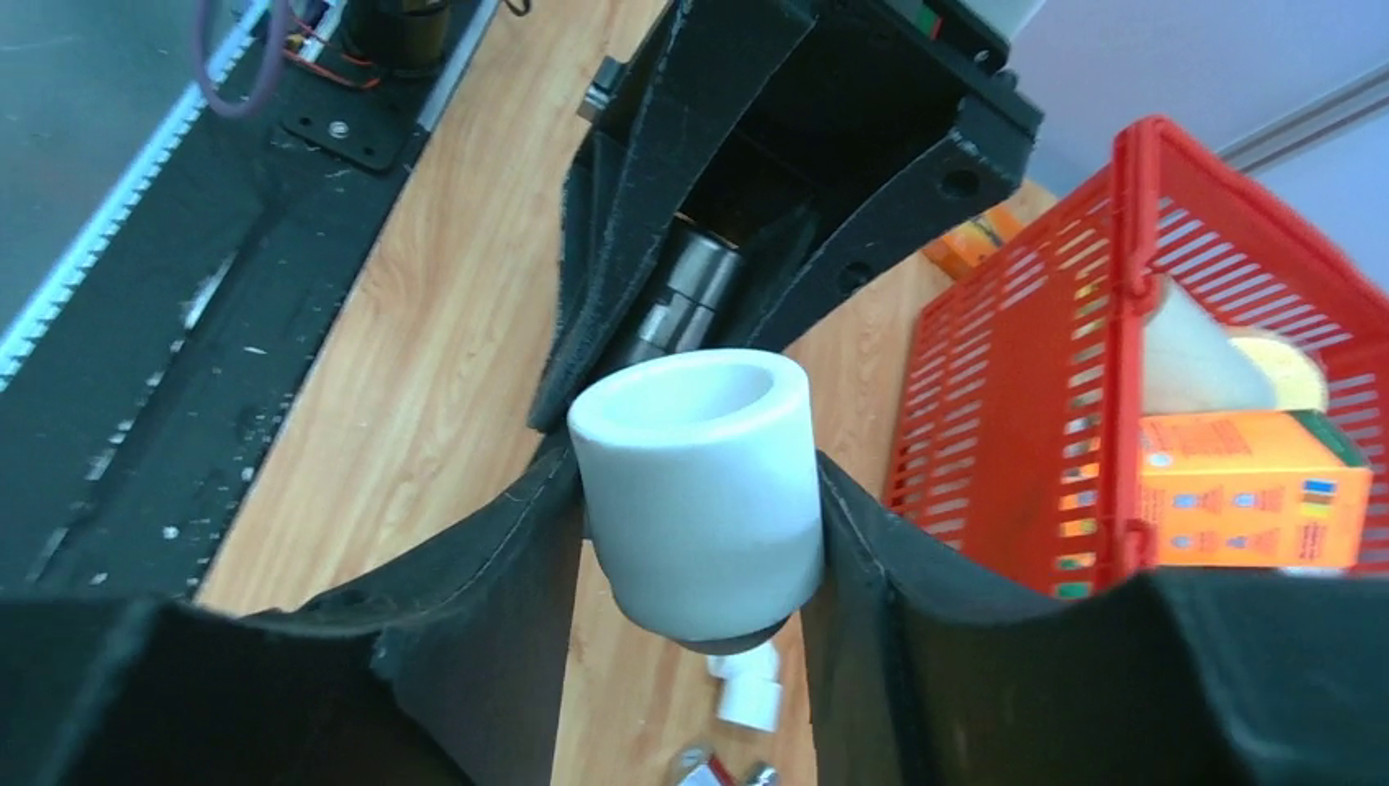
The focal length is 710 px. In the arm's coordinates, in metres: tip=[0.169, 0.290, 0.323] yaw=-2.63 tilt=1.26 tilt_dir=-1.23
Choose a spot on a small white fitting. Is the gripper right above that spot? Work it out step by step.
Small white fitting: at (744, 690)
Going straight down, the gripper lands at: (659, 473)
Offset right in the image: about 0.187 m
Offset up in the image: about -0.063 m
Image right, in the arm's axes = (cos(yaw), sin(yaw)) = (cos(-2.63), sin(-2.63)) = (-0.872, -0.490)
Image up, in the arm's axes = (-sin(yaw), cos(yaw)) = (0.490, -0.872)
Move = offset right * image right + offset up * image up = 0.187 * (-0.872, -0.490) + (-0.063) * (0.490, -0.872) = (-0.194, -0.037) m
Target = tip + move = (0.169, 0.290) + (-0.194, -0.037) = (-0.025, 0.253) m
Distance to move = sqrt((-0.194)^2 + (-0.037)^2) = 0.197 m
Lined up (within 0.02 m)? 0.197 >= 0.02, so no
